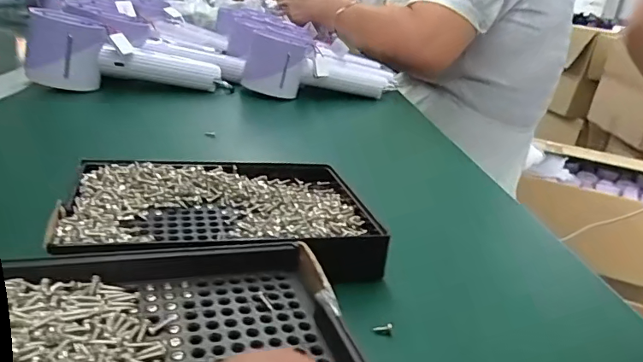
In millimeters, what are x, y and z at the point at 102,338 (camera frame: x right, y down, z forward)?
(-65, 46, 145)

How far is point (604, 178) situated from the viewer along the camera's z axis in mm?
1469

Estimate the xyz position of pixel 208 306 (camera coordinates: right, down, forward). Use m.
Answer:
(-0.040, 0.044, 0.172)

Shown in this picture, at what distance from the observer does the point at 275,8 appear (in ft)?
4.775

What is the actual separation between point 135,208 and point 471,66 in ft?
2.193

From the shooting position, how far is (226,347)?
0.507 ft

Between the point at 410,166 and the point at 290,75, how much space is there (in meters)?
0.213

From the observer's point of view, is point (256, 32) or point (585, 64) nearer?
point (256, 32)

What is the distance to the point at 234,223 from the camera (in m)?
0.229

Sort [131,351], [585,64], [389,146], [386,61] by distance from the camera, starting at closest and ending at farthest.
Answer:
[131,351], [389,146], [386,61], [585,64]

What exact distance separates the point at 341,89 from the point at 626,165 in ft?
3.837

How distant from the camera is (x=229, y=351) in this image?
15.3 cm

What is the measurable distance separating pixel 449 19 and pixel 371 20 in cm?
11.0

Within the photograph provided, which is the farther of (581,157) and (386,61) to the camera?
(581,157)

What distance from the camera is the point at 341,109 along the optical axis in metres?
0.573

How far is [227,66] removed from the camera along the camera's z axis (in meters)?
0.549

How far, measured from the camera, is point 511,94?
81.2 cm

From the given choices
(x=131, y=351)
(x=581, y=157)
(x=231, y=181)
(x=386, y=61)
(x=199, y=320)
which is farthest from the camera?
(x=581, y=157)

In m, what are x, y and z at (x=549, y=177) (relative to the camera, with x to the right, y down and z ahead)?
(0.644, -0.011, 1.392)

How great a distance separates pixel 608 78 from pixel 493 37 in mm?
1805

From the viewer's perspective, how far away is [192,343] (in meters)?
0.155

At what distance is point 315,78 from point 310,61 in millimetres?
21

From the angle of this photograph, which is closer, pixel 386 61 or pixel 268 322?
pixel 268 322
